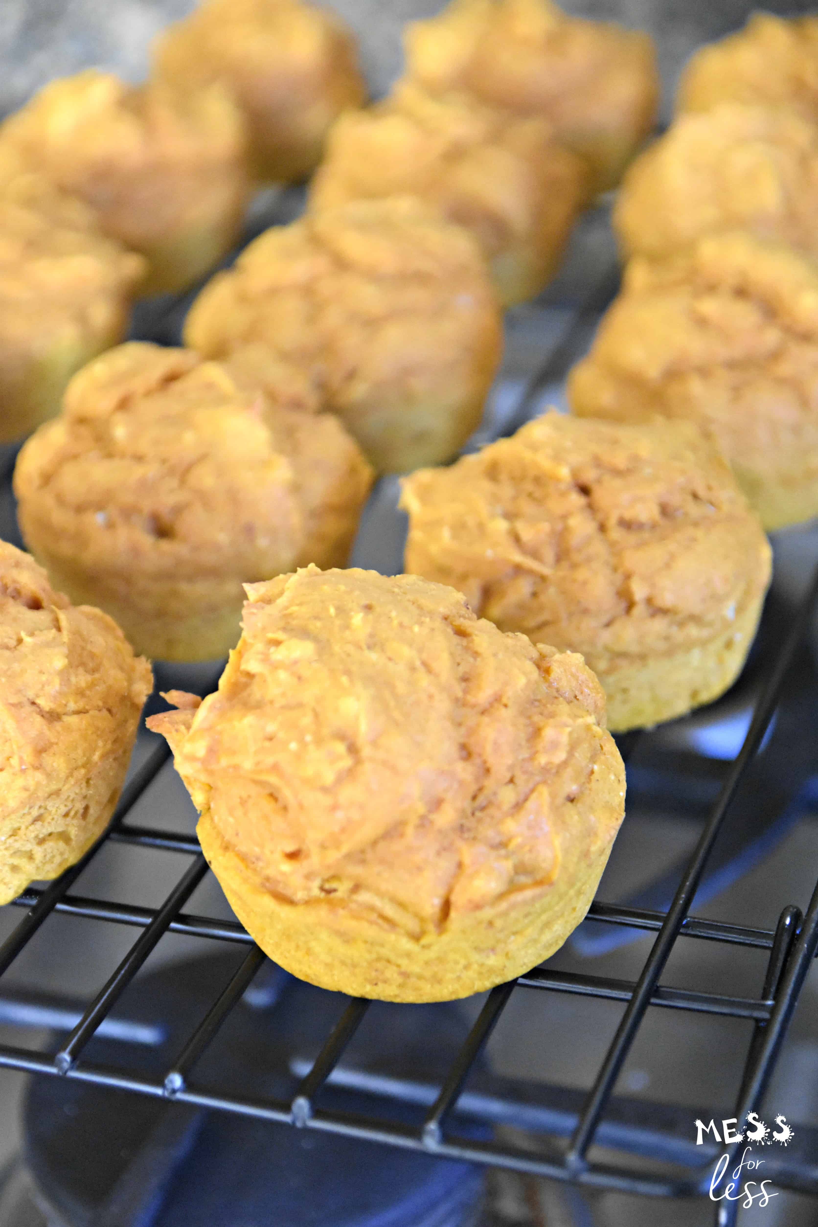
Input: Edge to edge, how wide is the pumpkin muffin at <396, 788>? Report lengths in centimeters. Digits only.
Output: 5.1
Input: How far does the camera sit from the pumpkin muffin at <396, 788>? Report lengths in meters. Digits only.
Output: 0.216
